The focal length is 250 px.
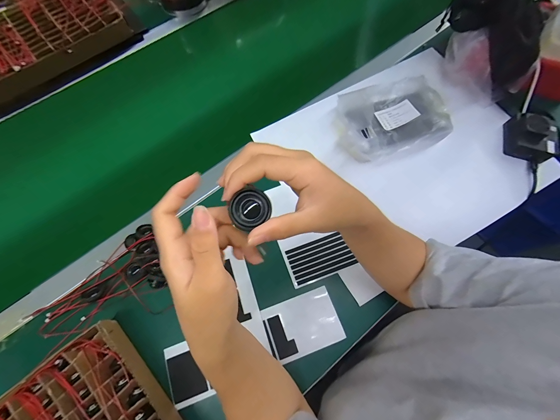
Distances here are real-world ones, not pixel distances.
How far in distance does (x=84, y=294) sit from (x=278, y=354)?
0.314 meters

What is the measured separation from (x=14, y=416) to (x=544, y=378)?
569 millimetres

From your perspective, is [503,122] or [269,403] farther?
[503,122]

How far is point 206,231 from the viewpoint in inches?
6.65

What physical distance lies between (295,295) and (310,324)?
4.9cm

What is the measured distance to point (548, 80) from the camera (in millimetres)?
495

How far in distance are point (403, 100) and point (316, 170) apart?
0.414 meters

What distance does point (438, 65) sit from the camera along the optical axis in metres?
0.521

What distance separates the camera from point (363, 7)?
47.05 inches

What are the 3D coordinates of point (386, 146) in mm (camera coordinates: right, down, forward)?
(193, -114, 454)

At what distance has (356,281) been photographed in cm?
40.0

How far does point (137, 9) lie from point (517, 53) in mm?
868

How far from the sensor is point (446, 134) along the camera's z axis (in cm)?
46.2

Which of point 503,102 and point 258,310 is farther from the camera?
point 503,102

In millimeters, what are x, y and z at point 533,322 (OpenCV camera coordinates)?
(202, 90, 200)

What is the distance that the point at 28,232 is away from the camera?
1.036 meters

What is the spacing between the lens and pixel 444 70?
0.515 m

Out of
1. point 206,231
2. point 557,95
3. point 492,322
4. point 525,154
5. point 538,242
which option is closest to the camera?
point 206,231

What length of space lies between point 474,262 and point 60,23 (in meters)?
0.923

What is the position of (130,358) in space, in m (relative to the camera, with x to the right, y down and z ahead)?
(-0.207, 0.205, 0.348)

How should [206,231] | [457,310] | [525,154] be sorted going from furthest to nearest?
[525,154]
[457,310]
[206,231]

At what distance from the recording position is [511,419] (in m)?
0.182

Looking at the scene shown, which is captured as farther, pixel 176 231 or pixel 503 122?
pixel 503 122
